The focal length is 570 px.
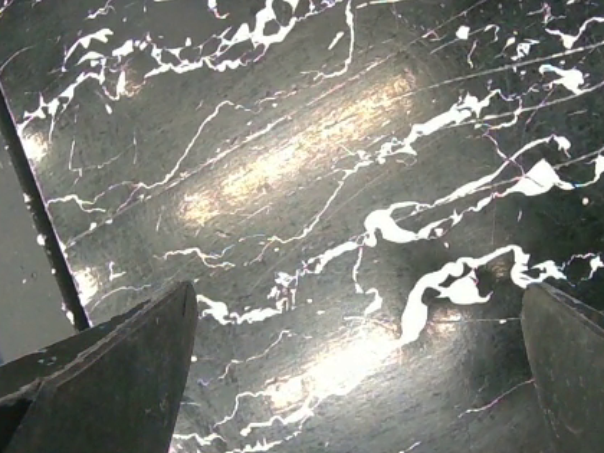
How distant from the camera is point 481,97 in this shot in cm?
26.1

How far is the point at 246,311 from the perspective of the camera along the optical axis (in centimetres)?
30.1

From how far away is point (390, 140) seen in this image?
276 mm

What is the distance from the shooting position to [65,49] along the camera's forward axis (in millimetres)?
353

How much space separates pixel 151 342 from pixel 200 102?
217mm

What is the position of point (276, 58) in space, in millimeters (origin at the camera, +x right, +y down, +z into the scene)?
(-13, -89, 301)

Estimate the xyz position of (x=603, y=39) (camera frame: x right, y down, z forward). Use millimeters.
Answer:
(137, -85, 242)

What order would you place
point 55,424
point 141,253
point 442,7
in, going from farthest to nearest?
point 141,253
point 442,7
point 55,424

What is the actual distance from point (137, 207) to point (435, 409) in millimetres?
195

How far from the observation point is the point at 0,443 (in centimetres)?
7.4

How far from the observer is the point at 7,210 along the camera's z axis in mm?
361

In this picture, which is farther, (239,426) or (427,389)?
(239,426)

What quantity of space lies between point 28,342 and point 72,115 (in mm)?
137

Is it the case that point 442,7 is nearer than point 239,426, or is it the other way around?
point 442,7

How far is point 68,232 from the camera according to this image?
346 mm

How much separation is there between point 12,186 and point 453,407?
0.289 meters

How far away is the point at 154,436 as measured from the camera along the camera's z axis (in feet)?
0.404

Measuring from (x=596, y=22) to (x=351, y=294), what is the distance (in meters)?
0.172

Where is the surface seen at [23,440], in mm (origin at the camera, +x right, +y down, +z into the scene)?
(-36, 28, 78)

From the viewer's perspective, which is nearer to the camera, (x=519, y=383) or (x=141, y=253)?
(x=519, y=383)

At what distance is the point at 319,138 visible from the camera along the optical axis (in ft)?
0.953

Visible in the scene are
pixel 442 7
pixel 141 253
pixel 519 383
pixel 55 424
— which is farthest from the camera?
pixel 141 253

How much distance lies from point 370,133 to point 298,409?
0.144 metres
